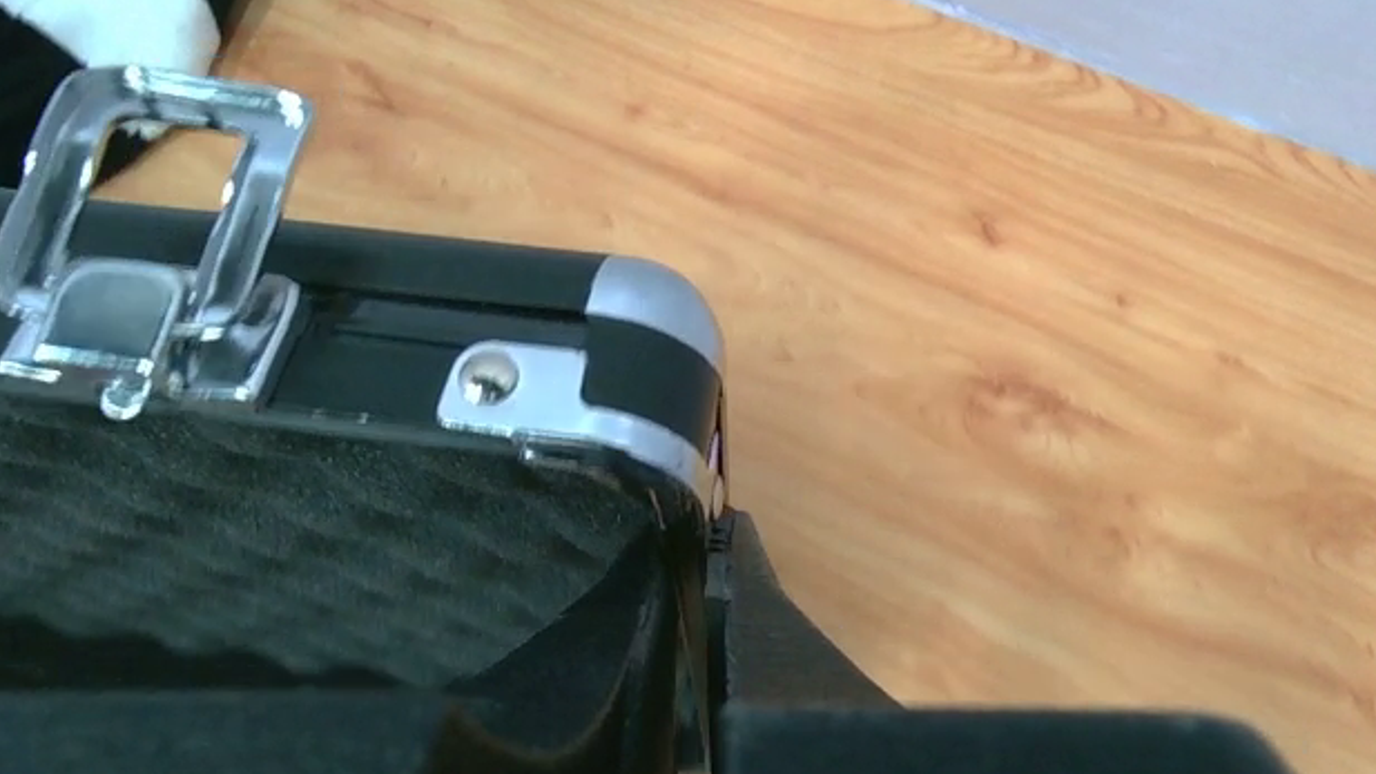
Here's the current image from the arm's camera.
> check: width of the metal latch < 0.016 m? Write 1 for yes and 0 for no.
0
